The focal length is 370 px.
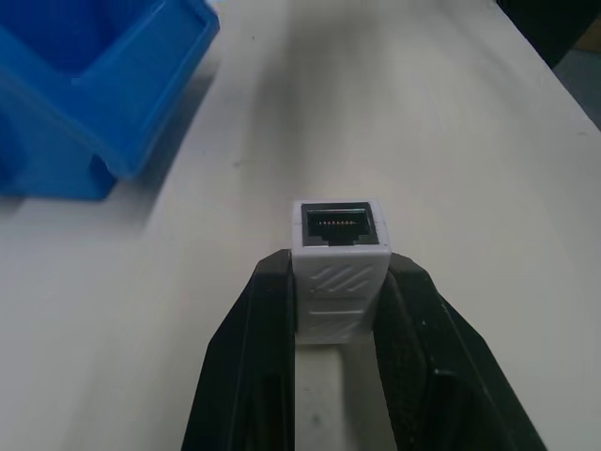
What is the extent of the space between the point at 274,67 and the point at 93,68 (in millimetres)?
123

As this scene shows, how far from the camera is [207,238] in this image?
0.13 metres

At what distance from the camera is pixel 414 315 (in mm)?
68

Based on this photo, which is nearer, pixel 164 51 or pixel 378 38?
pixel 164 51

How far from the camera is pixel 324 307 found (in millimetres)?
84

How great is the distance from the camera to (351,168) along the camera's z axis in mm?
154

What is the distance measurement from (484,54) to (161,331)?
0.773ft

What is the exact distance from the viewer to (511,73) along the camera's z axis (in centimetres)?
20.8

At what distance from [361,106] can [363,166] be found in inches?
1.85

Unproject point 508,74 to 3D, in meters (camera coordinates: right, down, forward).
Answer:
(0.118, -0.087, 0.207)

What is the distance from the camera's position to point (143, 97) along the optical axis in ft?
0.40

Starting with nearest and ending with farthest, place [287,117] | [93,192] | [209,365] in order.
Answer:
[209,365], [93,192], [287,117]

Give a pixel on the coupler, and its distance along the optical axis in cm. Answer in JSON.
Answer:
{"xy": [340, 246], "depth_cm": 7.6}

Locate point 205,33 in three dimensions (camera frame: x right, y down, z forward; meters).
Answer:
(-0.042, -0.086, 0.162)

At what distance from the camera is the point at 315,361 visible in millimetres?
96

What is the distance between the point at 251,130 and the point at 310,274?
110 mm

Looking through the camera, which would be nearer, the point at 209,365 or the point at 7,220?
the point at 209,365

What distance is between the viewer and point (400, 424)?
0.07 meters
